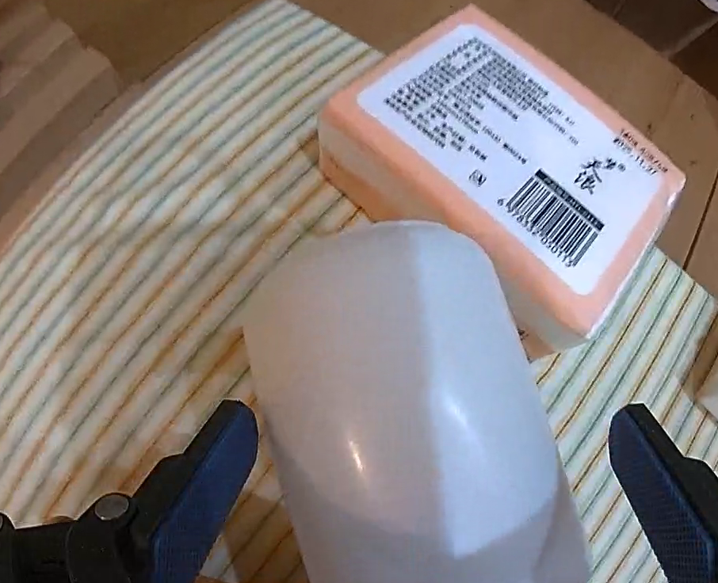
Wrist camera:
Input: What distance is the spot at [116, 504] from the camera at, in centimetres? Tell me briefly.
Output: Looks like 7.5 centimetres.
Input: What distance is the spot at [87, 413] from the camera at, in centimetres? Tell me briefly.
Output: Looks like 16.0 centimetres.
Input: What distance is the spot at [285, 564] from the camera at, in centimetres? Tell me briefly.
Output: Looks like 14.9 centimetres.
